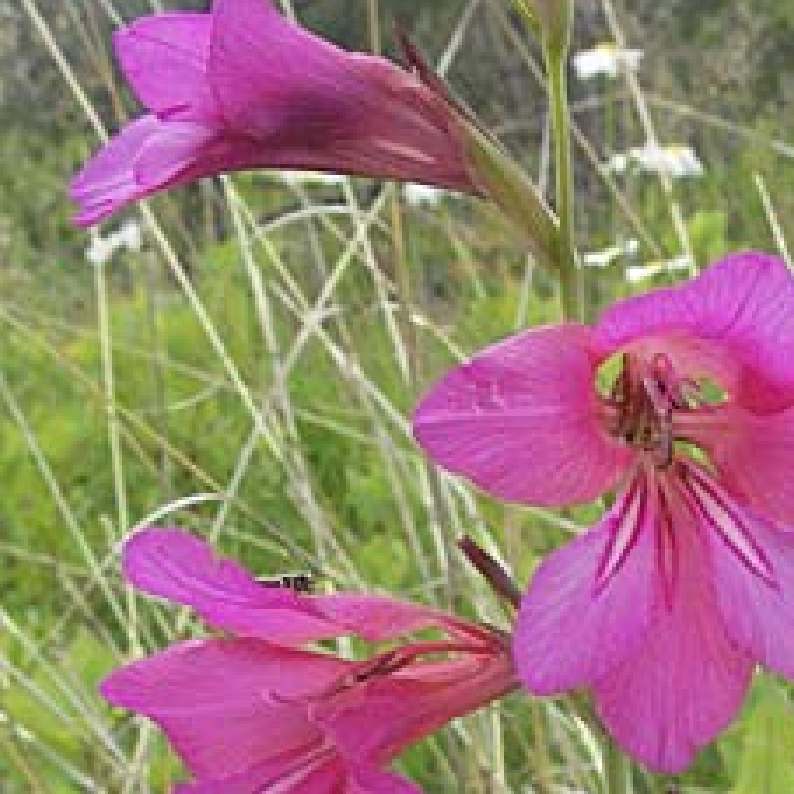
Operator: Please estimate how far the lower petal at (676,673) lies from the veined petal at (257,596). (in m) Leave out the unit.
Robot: 0.042
